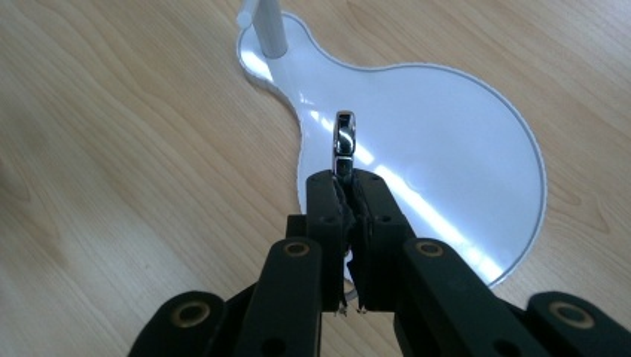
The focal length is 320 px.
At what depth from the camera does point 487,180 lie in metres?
0.22

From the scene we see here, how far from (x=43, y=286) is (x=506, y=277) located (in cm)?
32.5

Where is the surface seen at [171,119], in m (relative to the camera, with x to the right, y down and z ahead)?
(-0.112, -0.046, 0.252)

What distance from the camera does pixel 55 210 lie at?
0.24m

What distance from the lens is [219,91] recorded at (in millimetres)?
253

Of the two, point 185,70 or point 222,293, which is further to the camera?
point 185,70

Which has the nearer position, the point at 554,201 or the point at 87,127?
the point at 554,201

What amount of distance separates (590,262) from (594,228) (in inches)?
0.95

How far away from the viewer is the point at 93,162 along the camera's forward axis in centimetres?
24.9

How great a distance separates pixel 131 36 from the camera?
0.872 feet

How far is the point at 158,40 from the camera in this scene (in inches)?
10.38

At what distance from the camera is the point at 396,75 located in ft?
0.78

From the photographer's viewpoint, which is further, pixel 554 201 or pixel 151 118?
pixel 151 118

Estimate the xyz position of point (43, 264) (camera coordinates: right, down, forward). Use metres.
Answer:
(-0.202, 0.064, 0.239)

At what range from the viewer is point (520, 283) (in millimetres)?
220

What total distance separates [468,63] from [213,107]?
200 millimetres

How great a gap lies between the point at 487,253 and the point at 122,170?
269 mm
